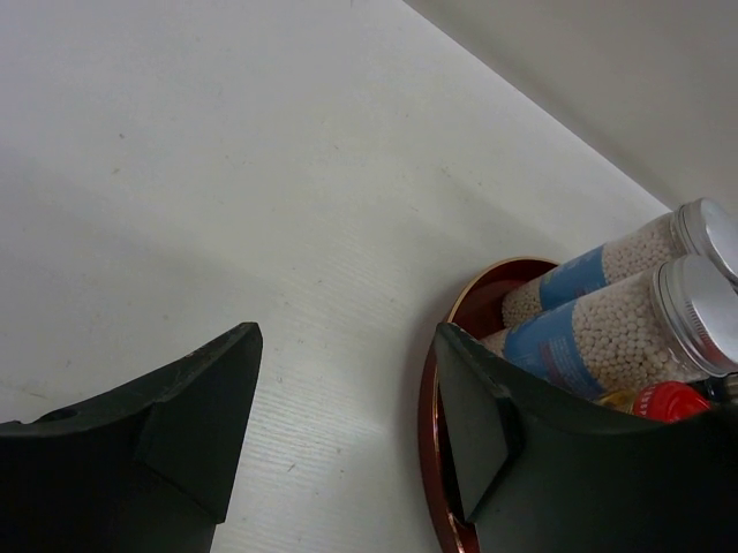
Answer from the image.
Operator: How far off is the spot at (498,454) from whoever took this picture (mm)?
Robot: 80 mm
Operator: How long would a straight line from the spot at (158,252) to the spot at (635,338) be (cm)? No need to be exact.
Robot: 24 cm
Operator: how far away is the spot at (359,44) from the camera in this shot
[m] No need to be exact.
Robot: 0.41 m
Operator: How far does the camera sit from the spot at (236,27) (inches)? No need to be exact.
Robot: 13 in
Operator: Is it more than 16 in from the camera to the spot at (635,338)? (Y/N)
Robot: N
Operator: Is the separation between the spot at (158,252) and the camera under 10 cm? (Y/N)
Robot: N
